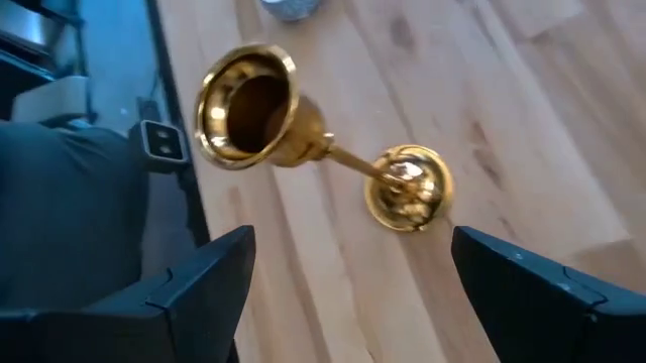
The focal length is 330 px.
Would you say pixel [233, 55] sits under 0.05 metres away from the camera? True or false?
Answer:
false
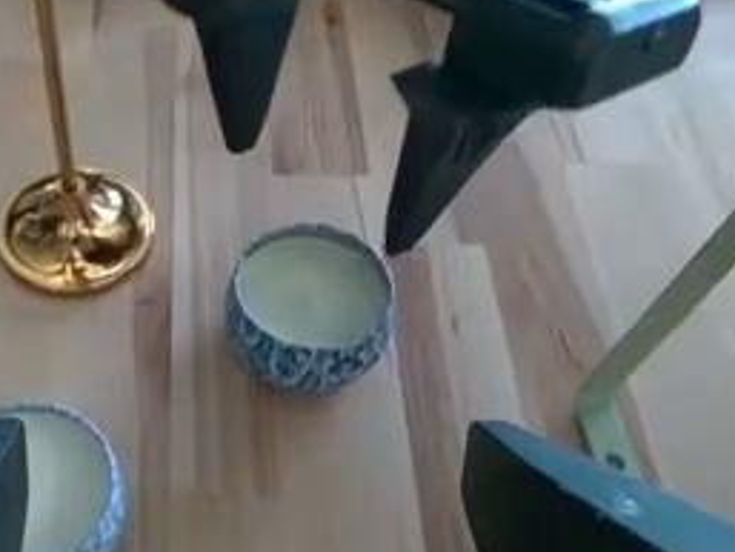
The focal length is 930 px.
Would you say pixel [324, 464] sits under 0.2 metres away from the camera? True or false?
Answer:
false
